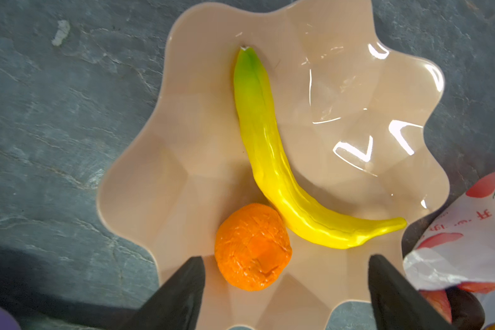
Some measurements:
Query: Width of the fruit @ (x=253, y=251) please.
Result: 55mm
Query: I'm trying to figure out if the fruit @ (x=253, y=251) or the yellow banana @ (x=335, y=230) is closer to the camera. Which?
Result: the fruit
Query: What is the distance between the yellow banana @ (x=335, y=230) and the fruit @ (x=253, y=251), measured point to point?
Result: 72mm
